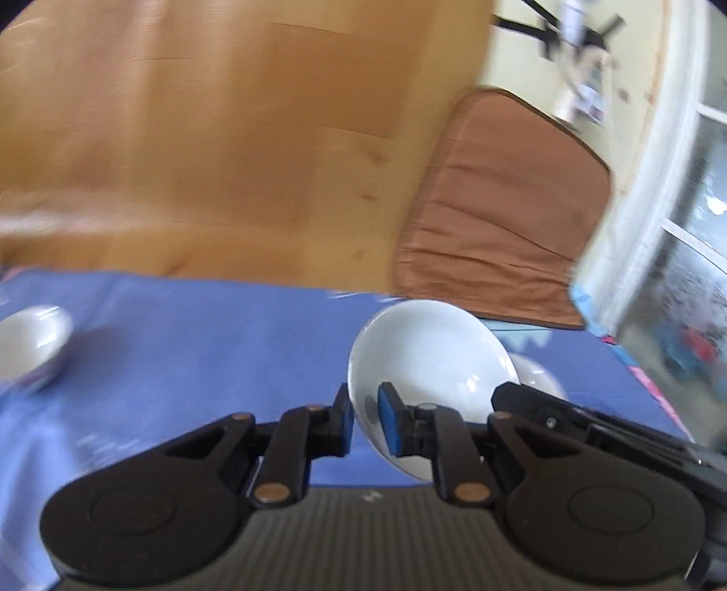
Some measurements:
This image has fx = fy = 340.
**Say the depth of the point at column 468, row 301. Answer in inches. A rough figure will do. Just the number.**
18

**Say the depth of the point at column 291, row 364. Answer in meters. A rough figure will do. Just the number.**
0.28

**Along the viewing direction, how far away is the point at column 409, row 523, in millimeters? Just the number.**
48

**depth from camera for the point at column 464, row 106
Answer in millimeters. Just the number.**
364

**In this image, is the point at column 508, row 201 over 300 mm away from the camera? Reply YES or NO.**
YES

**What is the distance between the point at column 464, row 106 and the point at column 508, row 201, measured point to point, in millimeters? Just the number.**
154

